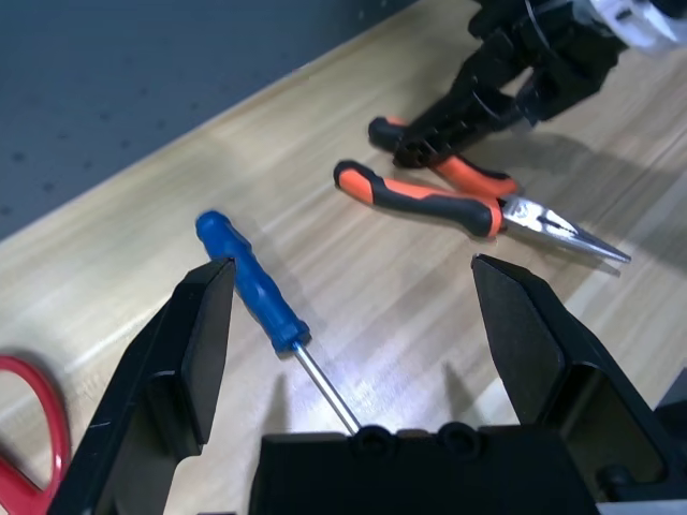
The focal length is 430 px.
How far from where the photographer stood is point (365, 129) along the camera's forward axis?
27.8 cm

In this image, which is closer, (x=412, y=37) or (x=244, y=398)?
(x=244, y=398)

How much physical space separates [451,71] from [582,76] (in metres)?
0.127

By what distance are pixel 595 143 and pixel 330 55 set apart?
0.200m

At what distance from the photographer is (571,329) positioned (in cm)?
8.8

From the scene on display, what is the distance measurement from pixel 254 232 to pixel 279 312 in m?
0.059

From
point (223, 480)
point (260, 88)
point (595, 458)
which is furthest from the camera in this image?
point (260, 88)

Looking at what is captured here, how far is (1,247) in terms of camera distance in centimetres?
24.7

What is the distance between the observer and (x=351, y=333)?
212mm

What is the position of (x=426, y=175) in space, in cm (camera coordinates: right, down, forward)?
(5.3, -5.4, 26.7)

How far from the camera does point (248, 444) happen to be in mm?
184

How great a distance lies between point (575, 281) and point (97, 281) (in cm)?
26.3

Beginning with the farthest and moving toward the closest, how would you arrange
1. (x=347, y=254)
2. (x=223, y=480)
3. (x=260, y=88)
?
(x=260, y=88) → (x=347, y=254) → (x=223, y=480)

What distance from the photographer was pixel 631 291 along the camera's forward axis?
22.1cm

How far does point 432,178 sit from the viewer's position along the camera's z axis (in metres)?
0.266

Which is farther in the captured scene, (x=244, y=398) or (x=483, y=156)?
(x=483, y=156)

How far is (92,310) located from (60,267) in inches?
1.53

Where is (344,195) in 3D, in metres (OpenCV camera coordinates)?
(0.001, -0.039, 0.252)

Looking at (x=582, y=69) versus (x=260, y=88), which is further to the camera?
(x=260, y=88)

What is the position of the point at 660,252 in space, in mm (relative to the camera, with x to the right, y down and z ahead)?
(175, -5, 230)

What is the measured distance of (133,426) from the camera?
0.071 metres

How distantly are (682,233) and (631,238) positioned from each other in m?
0.026

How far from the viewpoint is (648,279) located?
8.75 inches
